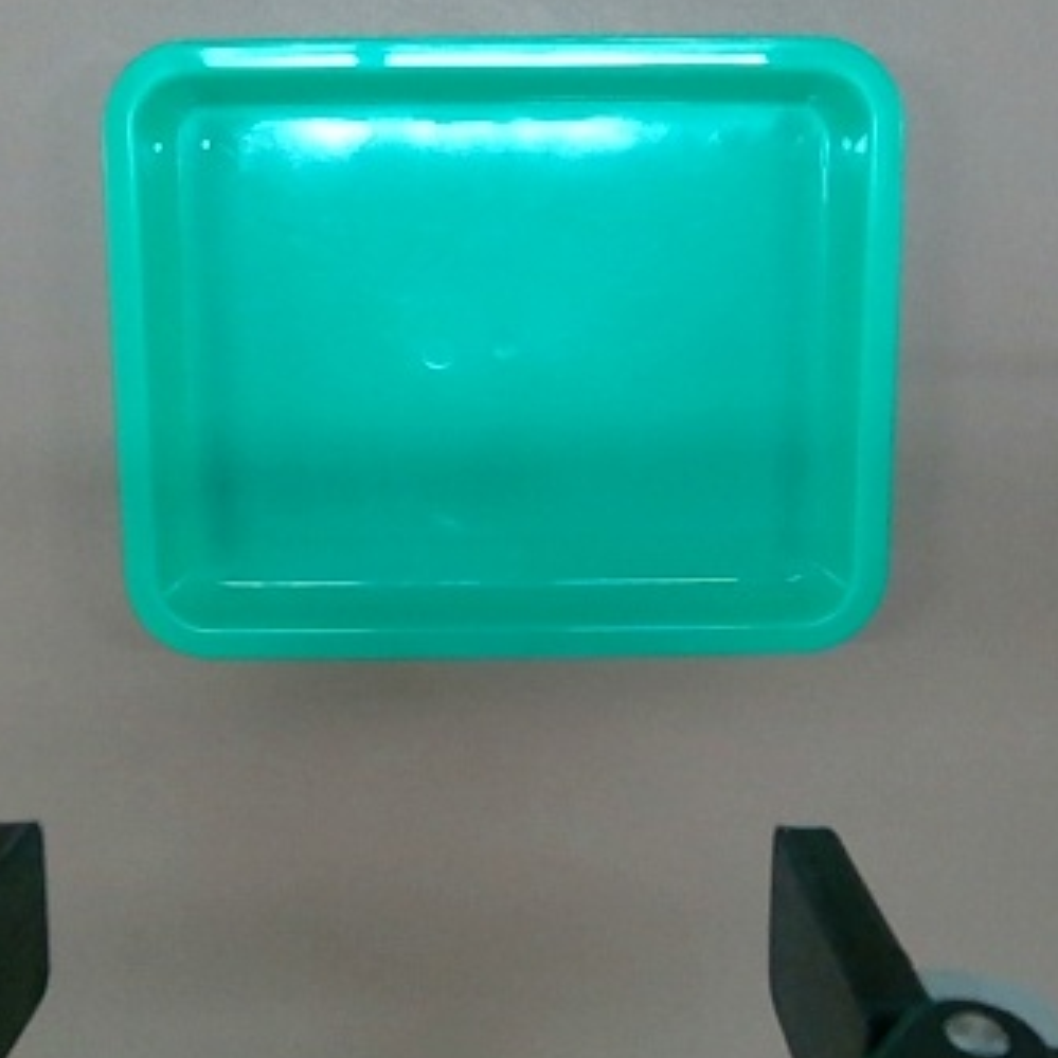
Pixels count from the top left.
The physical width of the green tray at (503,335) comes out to 0.331m.
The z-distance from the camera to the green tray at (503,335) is 0.549m.
